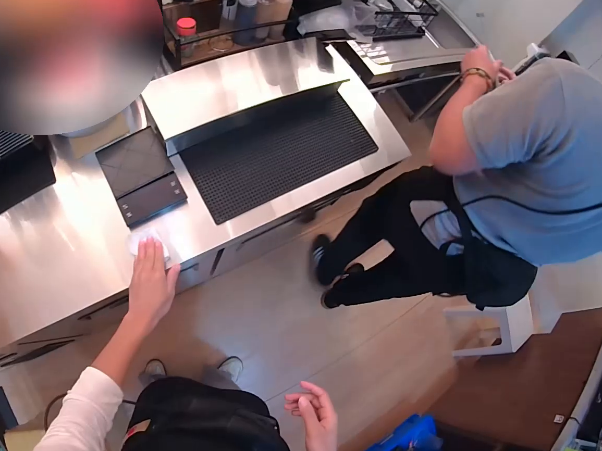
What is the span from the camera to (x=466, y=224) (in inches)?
23.80

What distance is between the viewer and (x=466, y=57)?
611 millimetres

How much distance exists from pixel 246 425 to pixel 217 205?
41.2 cm

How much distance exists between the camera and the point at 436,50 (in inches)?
41.52

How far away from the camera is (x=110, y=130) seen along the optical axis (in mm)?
562

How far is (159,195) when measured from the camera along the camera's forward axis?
56.3 centimetres

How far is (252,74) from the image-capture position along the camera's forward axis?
1095 mm

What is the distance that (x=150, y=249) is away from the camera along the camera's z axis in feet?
1.767

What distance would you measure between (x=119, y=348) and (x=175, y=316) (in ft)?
2.739

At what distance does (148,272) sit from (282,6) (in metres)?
0.693

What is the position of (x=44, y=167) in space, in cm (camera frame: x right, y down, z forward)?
(-52.9, -13.7, 51.1)

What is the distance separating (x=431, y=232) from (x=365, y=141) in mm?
269

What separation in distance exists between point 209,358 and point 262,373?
9.32 inches

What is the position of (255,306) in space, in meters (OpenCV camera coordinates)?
(-0.177, 0.323, 1.241)

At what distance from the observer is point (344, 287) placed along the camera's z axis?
138.7 centimetres

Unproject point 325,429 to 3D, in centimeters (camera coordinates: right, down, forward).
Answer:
(5.1, 29.0, 39.8)

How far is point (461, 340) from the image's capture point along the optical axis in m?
1.586

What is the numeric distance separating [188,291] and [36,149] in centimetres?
85.0
